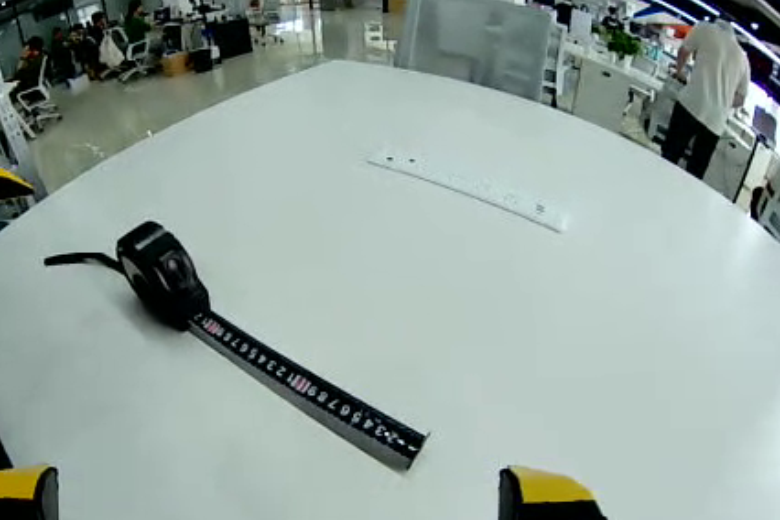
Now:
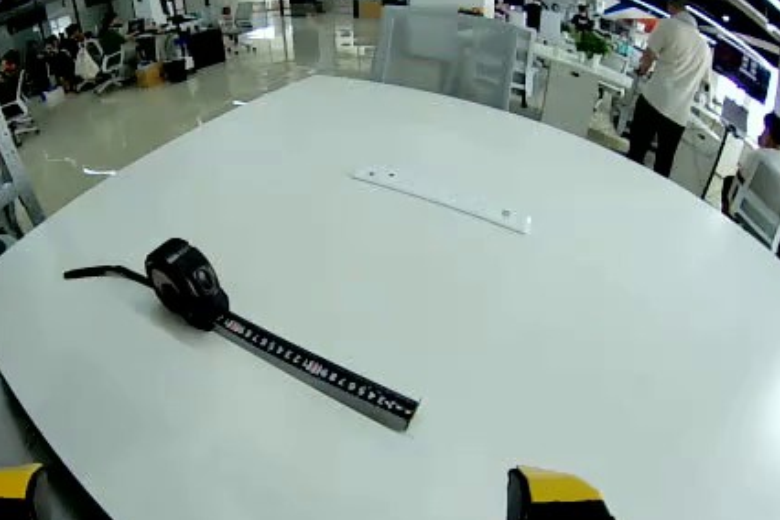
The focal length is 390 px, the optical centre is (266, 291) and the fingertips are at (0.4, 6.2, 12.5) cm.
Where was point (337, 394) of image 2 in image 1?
[326, 419]
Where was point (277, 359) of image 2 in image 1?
[257, 370]
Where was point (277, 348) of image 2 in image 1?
[259, 357]
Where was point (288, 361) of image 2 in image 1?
[270, 374]
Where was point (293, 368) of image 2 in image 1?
[276, 383]
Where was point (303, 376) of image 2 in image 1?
[286, 393]
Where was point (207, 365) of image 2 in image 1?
[179, 368]
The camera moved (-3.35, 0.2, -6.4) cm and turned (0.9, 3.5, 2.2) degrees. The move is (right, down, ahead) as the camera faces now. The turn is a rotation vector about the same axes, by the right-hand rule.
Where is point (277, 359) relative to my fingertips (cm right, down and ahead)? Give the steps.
Same point in image 1: (257, 370)
Lens distortion: small
Corrected for the turn = (257, 370) rotated by (-0.9, -3.5, -2.2) degrees = (236, 377)
Disparity in x = 236 - 277 = -41 px
Pixels from centre = 236 - 266 = -30 px
Depth = (focal length · move right - pixels from centre · move ahead) / disparity = (390 · (-3.35) - (-30) · (-6.4)) / (-41) = (-1306.5 - 192) / (-41) = -1498.5 / (-41) = 36.5 cm
Right of the camera = (x - centre x) · depth / focal length = (277 - 266) · 36.5 / 390 = 1.0 cm
Down from the camera = (y - centre y) · depth / focal length = (359 - 291) · 36.5 / 390 = 6.4 cm
From the fingertips = (right, down, depth) - fingertips = (1.0, 6.4, 36.5) - (0.4, 6.2, 12.5) = (0.6, 0.2, 24.0) cm
Between the fingers? no
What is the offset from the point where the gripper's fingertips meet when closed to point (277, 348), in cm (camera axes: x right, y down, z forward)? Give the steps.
Same point in image 1: (259, 357)
Lens distortion: small
Corrected for the turn = (259, 357) rotated by (-0.9, -3.5, -2.2) degrees = (238, 364)
Disparity in x = 238 - 277 = -39 px
Pixels from centre = 238 - 266 = -28 px
Depth = (focal length · move right - pixels from centre · move ahead) / disparity = (390 · (-3.35) - (-28) · (-6.4)) / (-39) = (-1306.5 - 179.2) / (-39) = -1485.7 / (-39) = 38.1 cm
Right of the camera = (x - centre x) · depth / focal length = (277 - 266) · 38.1 / 390 = 1.1 cm
Down from the camera = (y - centre y) · depth / focal length = (348 - 291) · 38.1 / 390 = 5.6 cm
From the fingertips = (right, down, depth) - fingertips = (1.1, 5.6, 38.1) - (0.4, 6.2, 12.5) = (0.7, -0.6, 25.6) cm
Between the fingers? no
